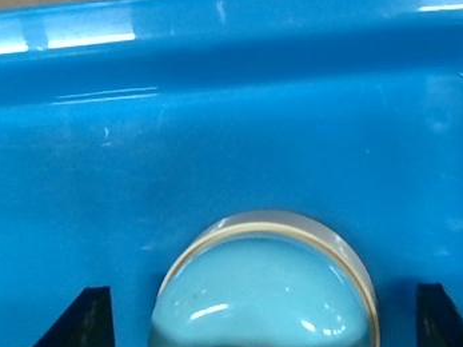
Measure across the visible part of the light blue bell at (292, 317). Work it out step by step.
Physical span ≈ 5.8 cm
Edges: (151, 317), (378, 317)
Span in the image = 378 - 151 = 227 px
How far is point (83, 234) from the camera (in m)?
0.159
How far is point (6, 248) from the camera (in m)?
0.162
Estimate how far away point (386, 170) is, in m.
0.149
